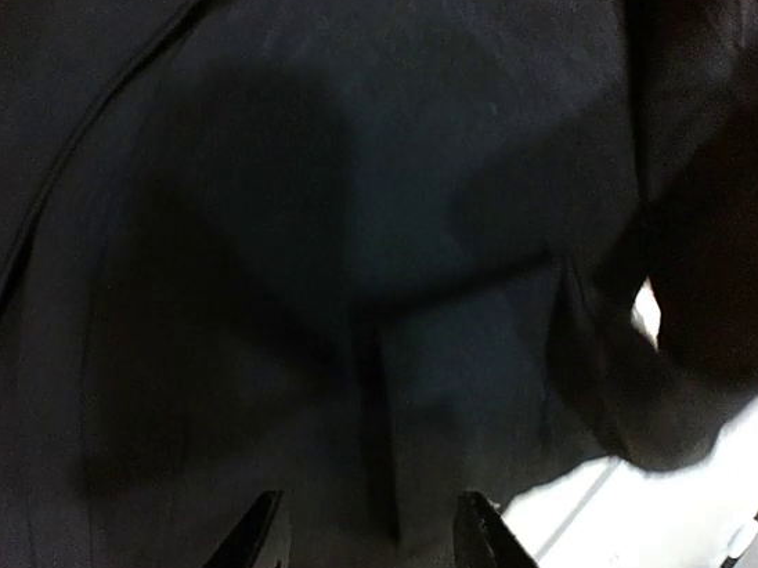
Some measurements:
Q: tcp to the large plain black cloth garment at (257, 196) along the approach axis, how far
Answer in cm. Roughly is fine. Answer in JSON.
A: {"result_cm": 3}
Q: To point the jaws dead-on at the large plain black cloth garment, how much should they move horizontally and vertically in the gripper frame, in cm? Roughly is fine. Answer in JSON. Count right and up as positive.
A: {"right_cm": -2, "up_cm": 6}
